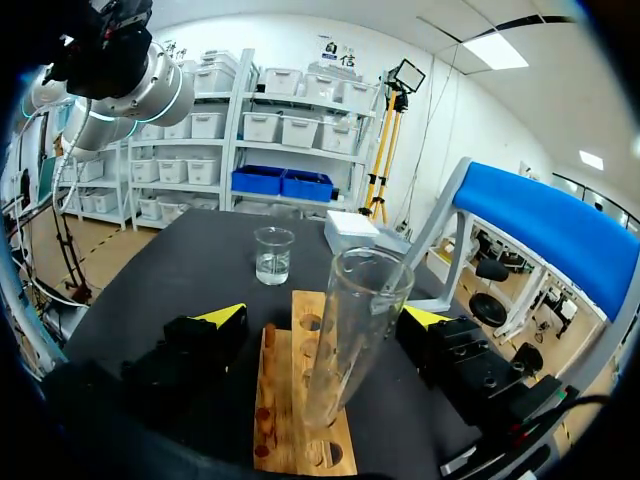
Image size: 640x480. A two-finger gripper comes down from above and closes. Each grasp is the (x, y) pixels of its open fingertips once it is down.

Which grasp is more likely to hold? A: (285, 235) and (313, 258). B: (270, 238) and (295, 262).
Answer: B

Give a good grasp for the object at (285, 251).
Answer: [[247, 249], [298, 252]]

